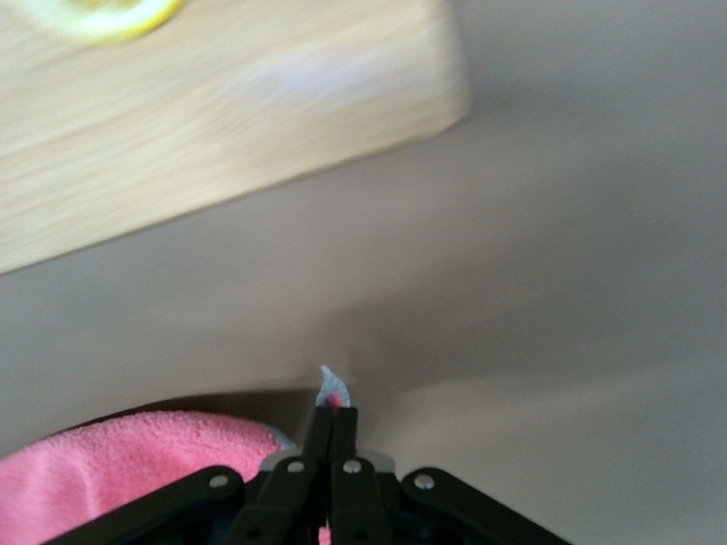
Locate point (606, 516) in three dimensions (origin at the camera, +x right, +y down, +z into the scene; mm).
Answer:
(122, 124, 222)

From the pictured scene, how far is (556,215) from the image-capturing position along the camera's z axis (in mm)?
164

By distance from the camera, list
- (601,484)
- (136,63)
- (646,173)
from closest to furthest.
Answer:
(136,63)
(646,173)
(601,484)

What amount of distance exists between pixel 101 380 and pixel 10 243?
6.5cm

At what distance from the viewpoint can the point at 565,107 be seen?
0.15 m

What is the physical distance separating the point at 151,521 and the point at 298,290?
0.09 metres

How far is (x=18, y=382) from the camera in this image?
0.18 metres

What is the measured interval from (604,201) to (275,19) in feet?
0.42

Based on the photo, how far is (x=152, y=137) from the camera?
13.8cm

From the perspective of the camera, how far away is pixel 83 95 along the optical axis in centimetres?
13.3

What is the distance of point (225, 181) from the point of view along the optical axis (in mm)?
145

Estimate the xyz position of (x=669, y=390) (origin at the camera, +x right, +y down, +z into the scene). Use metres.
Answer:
(0.136, 0.052, 0.195)

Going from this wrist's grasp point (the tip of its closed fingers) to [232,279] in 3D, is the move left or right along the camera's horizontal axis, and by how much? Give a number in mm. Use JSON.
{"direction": "left", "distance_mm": 41}

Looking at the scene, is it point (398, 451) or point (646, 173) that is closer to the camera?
point (646, 173)

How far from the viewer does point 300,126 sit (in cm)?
13.9

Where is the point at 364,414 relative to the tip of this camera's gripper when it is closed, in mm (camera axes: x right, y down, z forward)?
(10, 2, 30)

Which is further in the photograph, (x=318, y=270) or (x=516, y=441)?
(x=516, y=441)

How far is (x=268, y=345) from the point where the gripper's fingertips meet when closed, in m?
0.04

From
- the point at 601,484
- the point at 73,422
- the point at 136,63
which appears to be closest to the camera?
the point at 136,63

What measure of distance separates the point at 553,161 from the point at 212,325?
0.470 ft

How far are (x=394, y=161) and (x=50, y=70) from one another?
10.9 centimetres

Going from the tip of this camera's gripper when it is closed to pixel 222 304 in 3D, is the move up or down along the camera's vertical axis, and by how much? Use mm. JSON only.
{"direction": "up", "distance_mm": 48}

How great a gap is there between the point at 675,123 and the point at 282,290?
0.15 m

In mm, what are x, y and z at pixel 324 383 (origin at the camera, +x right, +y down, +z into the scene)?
(-18, 46, 184)

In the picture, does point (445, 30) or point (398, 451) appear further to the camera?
point (398, 451)

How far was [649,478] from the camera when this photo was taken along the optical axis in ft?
0.70

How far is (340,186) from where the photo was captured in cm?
15.7
